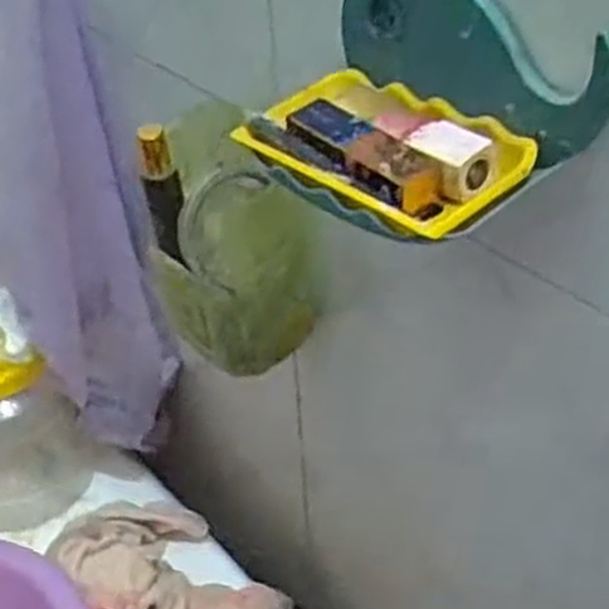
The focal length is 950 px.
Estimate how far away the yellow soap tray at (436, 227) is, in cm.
39.9
